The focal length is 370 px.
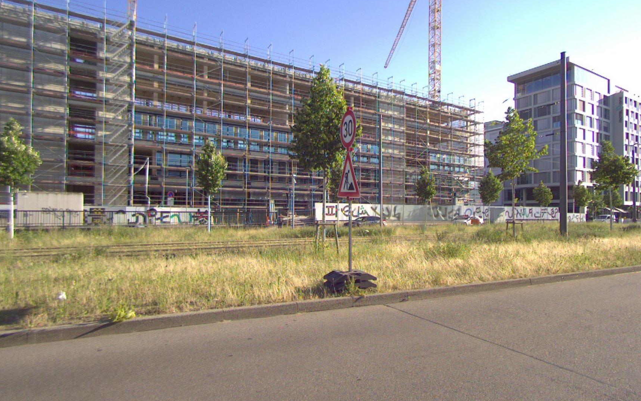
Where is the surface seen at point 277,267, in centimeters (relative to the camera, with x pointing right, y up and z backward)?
(-95, -141, -811)

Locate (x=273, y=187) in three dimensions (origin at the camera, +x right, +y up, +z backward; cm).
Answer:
(-620, 168, -4887)

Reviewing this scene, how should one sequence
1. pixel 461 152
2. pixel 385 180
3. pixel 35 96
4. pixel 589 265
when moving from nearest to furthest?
pixel 589 265 → pixel 35 96 → pixel 385 180 → pixel 461 152

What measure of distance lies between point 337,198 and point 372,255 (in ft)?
14.7

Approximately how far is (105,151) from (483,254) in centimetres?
4093

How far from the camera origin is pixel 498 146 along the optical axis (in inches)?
661

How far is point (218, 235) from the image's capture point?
2206 cm

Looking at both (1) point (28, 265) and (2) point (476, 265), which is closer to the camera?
(2) point (476, 265)

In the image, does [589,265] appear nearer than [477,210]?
Yes

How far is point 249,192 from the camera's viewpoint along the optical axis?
155ft

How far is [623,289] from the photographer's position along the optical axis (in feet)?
22.0

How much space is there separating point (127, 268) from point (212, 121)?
4001 cm

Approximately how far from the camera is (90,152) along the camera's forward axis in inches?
1710

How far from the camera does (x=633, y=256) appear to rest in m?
10.2

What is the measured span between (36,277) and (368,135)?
53.3m

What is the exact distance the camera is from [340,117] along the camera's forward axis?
5.97m

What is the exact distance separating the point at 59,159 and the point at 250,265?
122ft

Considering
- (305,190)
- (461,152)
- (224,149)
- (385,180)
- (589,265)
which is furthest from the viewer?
(461,152)

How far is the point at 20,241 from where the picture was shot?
1673 cm

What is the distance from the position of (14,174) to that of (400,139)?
51.1 metres

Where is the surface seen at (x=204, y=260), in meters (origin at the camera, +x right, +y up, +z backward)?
(-3.15, -1.57, -10.14)

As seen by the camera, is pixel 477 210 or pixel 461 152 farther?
pixel 461 152

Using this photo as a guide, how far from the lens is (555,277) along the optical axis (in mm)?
7551
